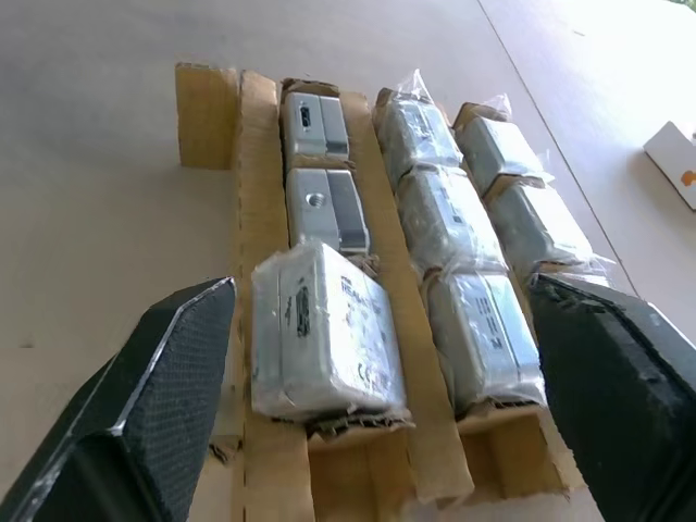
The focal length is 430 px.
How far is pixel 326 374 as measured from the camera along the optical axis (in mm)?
90

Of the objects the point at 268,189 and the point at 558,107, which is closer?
the point at 268,189

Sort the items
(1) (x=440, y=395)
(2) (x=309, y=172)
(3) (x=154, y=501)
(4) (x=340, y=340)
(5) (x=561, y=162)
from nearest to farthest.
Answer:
(3) (x=154, y=501)
(4) (x=340, y=340)
(1) (x=440, y=395)
(2) (x=309, y=172)
(5) (x=561, y=162)

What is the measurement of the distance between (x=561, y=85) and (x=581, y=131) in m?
0.059

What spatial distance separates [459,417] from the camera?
119 millimetres

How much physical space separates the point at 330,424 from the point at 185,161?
14.0 cm

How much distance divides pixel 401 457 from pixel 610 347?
64 millimetres

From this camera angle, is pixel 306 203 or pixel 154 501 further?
pixel 306 203

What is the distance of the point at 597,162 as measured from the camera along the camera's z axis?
286 mm

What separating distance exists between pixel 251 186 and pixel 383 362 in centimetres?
8.2

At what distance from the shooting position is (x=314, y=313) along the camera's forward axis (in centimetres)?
9.9

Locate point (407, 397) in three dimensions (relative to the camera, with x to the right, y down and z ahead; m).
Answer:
(0.018, 0.038, 0.118)

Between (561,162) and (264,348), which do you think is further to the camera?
(561,162)

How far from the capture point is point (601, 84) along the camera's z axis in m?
0.359

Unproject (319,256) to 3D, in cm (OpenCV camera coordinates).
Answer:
(-0.6, -0.1, 10.8)

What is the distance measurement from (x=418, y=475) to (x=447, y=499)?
0.036 ft

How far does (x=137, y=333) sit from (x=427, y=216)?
0.106m

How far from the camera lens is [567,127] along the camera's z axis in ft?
0.995

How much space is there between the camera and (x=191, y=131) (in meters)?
0.182

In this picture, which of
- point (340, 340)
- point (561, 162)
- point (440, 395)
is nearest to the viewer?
point (340, 340)

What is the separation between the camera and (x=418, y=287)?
14.6 centimetres

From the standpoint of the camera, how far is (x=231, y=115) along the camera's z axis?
0.182 metres

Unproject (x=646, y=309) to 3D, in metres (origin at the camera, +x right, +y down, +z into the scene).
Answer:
(0.052, 0.008, 0.072)
